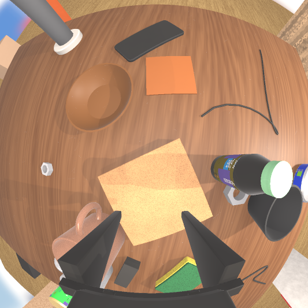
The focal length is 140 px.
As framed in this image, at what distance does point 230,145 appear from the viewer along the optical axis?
21.1 cm

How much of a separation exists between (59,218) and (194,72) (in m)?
0.409

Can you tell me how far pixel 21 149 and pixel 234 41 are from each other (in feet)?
1.981

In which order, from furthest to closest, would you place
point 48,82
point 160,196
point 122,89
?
point 48,82 > point 122,89 > point 160,196

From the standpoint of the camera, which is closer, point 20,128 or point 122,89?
point 122,89

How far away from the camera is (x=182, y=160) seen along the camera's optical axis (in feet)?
0.638

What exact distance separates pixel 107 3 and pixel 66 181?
2775mm

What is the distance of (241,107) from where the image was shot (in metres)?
0.210

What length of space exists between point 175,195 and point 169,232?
0.062m

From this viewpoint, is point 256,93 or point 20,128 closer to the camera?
point 256,93

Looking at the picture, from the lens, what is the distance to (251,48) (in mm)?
208

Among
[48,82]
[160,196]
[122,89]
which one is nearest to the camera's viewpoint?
[160,196]

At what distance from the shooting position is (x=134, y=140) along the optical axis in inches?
8.90

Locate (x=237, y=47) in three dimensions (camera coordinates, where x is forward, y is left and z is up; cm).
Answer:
(21.2, -19.1, 24.3)

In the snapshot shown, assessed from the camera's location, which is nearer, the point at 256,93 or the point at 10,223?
the point at 256,93

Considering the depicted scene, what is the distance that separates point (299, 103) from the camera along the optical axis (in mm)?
193

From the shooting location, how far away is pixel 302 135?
7.55 inches

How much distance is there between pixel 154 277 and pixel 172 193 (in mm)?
208

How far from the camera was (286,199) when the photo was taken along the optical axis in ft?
0.519

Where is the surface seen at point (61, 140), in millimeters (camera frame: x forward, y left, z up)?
(240, 187, 28)

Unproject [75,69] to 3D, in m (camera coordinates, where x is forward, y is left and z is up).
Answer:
(0.244, 0.180, 0.194)

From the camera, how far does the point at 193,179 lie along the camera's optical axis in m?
0.192

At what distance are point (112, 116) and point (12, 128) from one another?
36.9 cm
